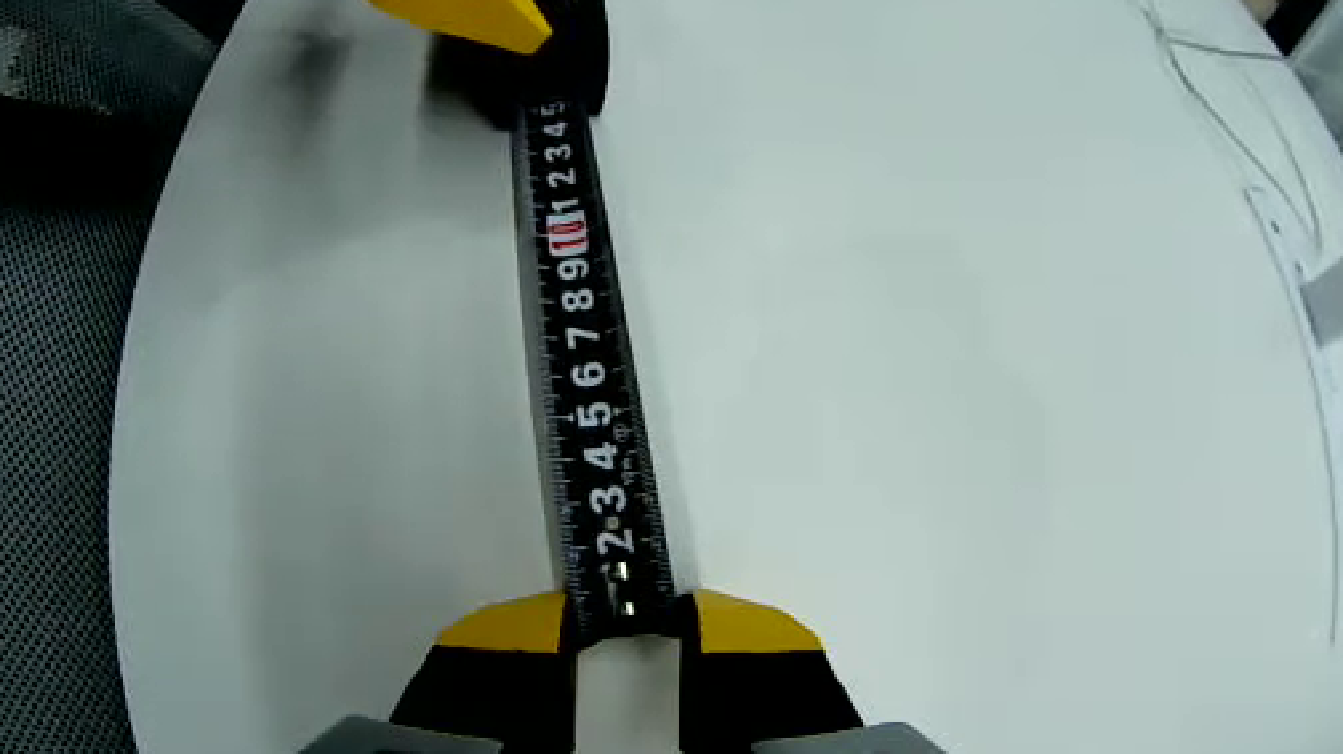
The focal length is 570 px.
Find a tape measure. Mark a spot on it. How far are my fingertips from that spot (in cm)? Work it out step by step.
Where the fingertips would meet: pixel (647, 570), depth ≈ 12.5 cm
Tape measure: pixel (598, 462), depth ≈ 11.8 cm
Ahead = object depth − fingertip depth = 11.8 − 12.5 = -0.7 cm
Right of the fingertips ≈ -1.1 cm
Down from the fingertips ≈ -3.0 cm
Total distance = √(ahead² + right² + down²) = √((-0.7)² + (-1.1)² + (-3.0)²) = 3.3 cm
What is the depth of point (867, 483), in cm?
13.6
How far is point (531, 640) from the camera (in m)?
0.08
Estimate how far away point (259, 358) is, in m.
0.15
